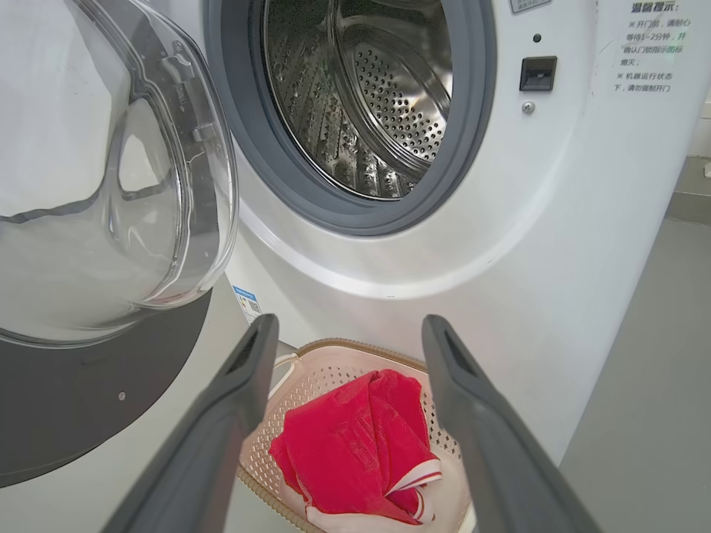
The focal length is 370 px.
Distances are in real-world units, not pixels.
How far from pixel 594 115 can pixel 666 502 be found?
515mm

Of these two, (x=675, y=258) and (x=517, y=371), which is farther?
(x=675, y=258)

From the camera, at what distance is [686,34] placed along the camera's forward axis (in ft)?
0.728

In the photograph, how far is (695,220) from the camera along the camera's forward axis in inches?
38.30

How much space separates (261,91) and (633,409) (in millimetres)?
757

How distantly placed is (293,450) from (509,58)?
0.458 m

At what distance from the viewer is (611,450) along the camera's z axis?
1.709ft

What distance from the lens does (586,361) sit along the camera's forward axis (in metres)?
0.368

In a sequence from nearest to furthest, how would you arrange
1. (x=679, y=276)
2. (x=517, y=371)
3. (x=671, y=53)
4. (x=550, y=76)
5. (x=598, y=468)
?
(x=671, y=53) → (x=550, y=76) → (x=517, y=371) → (x=598, y=468) → (x=679, y=276)

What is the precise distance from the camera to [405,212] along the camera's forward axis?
422 millimetres

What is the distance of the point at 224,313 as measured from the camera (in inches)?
36.20

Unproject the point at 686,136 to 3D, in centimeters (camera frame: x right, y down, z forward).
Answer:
(21.5, -8.5, 24.5)

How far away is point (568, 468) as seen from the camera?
1.655 feet

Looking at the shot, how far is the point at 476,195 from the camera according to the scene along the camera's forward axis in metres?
0.369

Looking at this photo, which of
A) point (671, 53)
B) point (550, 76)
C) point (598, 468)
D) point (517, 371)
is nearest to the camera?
point (671, 53)

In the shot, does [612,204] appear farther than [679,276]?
No

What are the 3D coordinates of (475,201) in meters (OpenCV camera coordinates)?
(0.118, -0.064, 0.373)

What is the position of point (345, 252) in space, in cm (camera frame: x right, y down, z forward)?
(-1.6, -1.9, 51.4)

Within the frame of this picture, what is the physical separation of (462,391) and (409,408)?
0.444 metres

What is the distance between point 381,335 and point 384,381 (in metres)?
0.076

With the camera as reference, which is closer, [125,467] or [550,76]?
[550,76]

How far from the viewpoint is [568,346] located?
1.218 ft

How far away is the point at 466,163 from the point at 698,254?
894 mm
